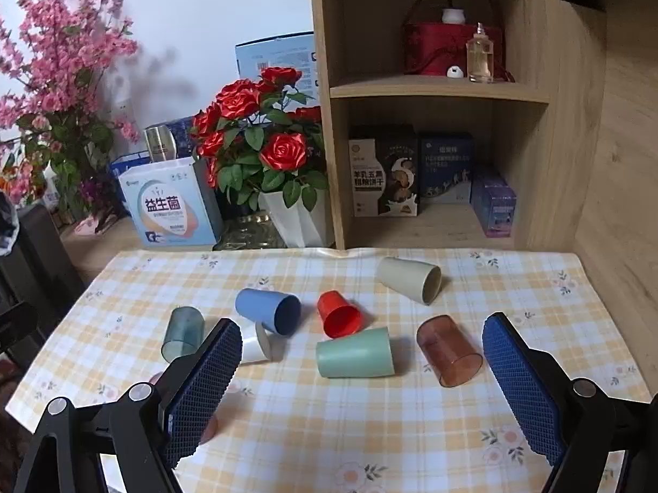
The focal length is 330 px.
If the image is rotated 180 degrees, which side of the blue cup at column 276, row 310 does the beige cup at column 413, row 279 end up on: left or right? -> left
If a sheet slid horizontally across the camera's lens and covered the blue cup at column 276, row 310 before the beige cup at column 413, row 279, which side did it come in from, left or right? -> left
